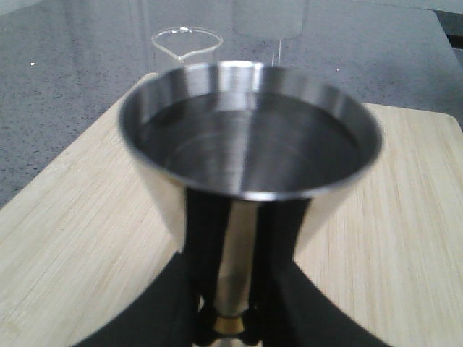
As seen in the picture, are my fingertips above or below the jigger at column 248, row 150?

below

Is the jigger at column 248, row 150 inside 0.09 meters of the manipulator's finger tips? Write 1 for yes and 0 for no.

1

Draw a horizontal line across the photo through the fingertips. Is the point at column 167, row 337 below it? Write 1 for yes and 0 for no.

1

